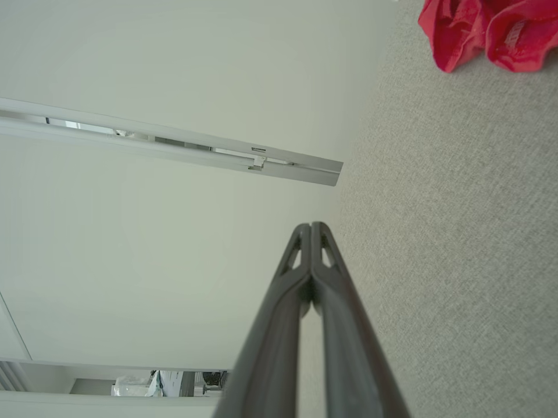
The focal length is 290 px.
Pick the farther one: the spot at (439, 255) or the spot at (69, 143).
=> The spot at (69, 143)
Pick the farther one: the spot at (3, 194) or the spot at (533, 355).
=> The spot at (3, 194)
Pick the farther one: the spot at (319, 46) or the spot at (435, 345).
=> The spot at (319, 46)
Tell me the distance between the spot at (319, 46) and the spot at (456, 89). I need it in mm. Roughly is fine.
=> 514 millimetres
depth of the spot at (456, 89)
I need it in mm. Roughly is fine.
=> 198 millimetres
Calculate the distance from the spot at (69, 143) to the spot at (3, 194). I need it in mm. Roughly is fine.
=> 267 millimetres
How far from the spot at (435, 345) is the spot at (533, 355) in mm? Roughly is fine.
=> 65 millimetres
